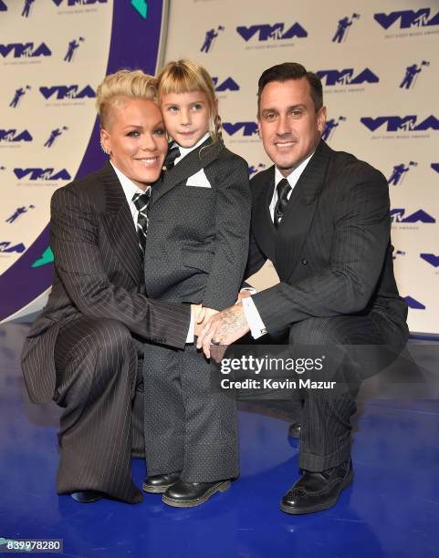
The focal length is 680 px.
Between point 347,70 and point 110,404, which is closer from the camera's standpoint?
point 110,404

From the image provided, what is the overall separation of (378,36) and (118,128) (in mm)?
3368

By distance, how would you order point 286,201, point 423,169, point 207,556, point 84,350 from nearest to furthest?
point 207,556 → point 84,350 → point 286,201 → point 423,169

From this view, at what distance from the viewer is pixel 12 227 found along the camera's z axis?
606 cm

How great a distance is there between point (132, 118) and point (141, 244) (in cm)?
45

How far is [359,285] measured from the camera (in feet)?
7.53

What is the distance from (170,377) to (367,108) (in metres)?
3.55

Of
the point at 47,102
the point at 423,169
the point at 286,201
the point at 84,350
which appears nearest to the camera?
the point at 84,350

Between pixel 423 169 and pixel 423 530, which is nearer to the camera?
pixel 423 530

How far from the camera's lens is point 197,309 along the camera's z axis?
2.32 metres

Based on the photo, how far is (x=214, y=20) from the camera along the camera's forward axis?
558 centimetres

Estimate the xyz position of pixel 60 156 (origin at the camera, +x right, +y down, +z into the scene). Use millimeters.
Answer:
(-1415, -1093, 6027)

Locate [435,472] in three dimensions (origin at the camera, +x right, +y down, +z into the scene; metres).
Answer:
(0.77, 0.69, 2.42)

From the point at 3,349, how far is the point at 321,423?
2.87 meters

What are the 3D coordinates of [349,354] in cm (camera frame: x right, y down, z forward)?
(44, 25, 228)

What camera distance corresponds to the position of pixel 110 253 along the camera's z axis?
7.76 ft

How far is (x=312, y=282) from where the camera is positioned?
2.29 metres

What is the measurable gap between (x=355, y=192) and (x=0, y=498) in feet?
5.20

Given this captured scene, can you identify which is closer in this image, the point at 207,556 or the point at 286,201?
the point at 207,556

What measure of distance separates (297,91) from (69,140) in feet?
12.6

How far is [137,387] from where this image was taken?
2.53 metres

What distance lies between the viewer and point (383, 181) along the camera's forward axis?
8.18 feet

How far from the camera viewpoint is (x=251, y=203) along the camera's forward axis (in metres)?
2.54
